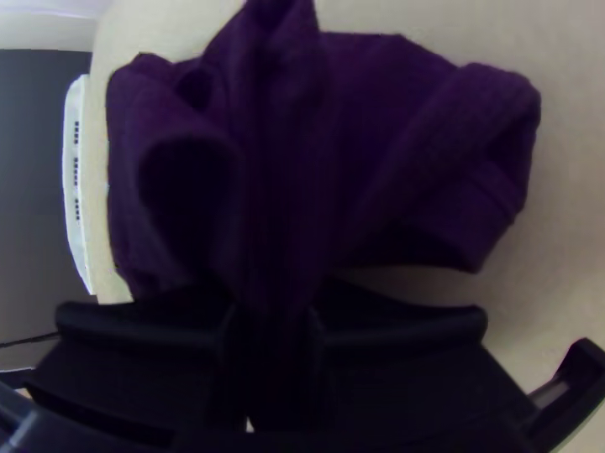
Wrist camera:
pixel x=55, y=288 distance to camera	1052 millimeters
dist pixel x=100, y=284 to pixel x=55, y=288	970 millimeters
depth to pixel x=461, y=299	115 millimeters
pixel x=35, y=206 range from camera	955 millimeters
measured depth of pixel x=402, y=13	104 millimeters
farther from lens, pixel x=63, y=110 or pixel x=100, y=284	pixel x=63, y=110
